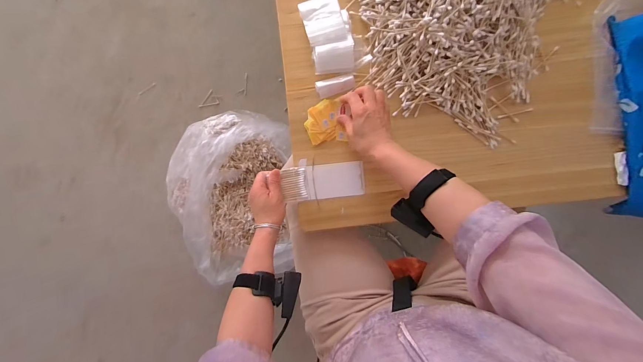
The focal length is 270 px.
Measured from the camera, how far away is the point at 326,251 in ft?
1.652

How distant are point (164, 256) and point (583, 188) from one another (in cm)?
122.6

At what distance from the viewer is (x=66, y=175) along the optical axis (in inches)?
36.86

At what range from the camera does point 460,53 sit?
44.5 cm

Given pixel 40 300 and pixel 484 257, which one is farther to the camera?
pixel 40 300

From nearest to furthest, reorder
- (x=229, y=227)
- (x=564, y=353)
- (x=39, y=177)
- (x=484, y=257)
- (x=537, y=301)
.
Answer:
(x=564, y=353), (x=537, y=301), (x=484, y=257), (x=229, y=227), (x=39, y=177)

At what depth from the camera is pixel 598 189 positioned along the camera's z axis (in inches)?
18.18

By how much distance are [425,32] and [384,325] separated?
43.0 cm

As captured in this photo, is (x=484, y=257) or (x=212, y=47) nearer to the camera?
(x=484, y=257)

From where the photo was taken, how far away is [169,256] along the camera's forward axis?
3.376 ft

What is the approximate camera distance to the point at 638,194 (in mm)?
436

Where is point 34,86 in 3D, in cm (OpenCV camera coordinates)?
(-98.2, -32.2, 92.6)

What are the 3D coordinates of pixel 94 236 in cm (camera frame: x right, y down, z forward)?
(-85.6, 20.9, 102.1)

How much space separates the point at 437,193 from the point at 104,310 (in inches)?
52.88

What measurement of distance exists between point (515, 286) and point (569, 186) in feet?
1.095

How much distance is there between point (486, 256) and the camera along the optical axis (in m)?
0.299

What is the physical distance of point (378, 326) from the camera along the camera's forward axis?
1.062ft

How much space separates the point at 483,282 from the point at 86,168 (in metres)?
1.210

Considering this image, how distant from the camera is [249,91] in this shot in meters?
0.922

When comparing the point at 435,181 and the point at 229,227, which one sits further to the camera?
the point at 229,227

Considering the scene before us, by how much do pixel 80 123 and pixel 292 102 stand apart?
0.915m

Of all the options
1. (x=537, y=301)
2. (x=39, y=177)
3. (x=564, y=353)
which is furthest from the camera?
(x=39, y=177)

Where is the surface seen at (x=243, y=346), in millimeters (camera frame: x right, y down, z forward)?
(-99, 210, 344)
